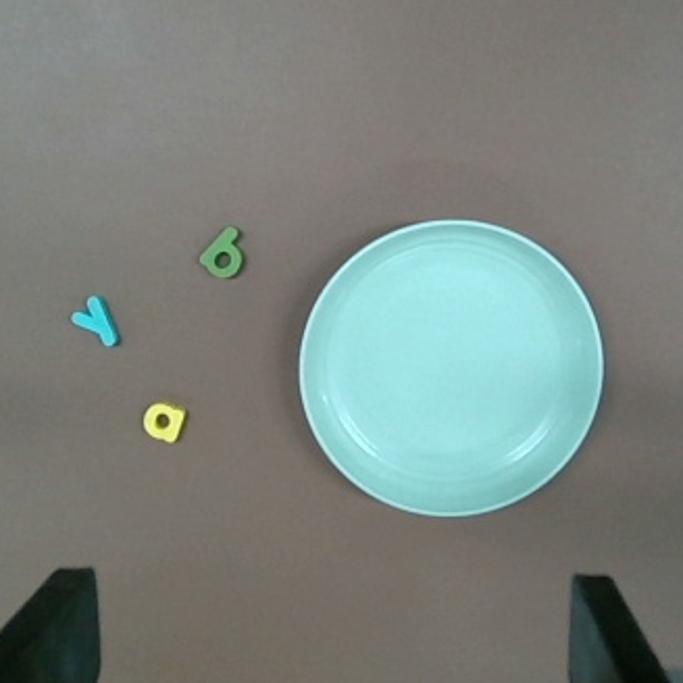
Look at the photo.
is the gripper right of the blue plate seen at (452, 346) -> No
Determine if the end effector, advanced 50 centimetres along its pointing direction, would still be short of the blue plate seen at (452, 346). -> No
